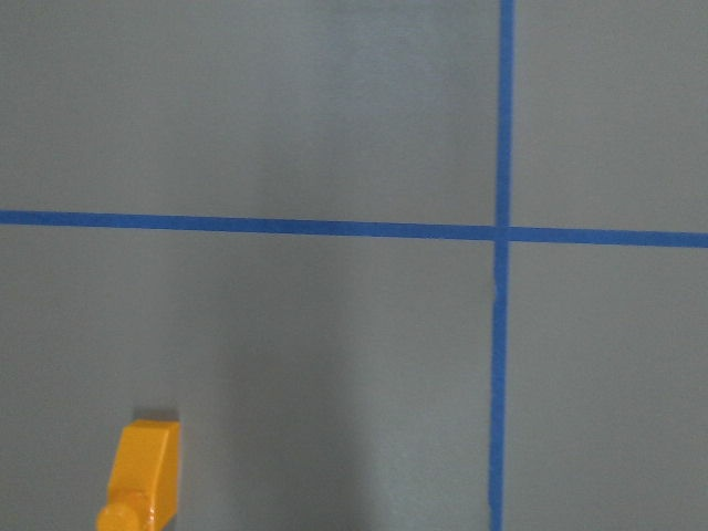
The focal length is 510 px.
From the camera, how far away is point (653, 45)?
0.345m

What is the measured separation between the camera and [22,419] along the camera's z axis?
0.360 metres

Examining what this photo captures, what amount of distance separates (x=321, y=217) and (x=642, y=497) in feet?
0.937

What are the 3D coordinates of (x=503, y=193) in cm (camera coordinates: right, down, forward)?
(10.1, -4.8, 34.8)

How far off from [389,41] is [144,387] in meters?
0.295

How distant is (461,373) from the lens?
347mm

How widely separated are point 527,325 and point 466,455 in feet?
0.317

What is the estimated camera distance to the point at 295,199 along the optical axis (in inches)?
13.95

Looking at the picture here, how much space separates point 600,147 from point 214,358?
301 millimetres

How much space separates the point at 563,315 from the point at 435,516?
16.1 centimetres

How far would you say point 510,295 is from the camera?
34.6 cm

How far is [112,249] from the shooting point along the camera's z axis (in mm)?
360

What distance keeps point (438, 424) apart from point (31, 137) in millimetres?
350

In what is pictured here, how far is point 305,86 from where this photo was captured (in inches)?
14.00

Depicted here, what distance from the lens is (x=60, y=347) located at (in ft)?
1.181

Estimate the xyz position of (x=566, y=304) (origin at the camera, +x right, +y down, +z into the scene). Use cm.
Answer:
(14.3, 2.8, 34.5)

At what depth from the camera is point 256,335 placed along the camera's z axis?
13.93 inches

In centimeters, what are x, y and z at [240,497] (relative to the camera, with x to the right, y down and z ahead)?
(-7.9, 16.1, 35.3)
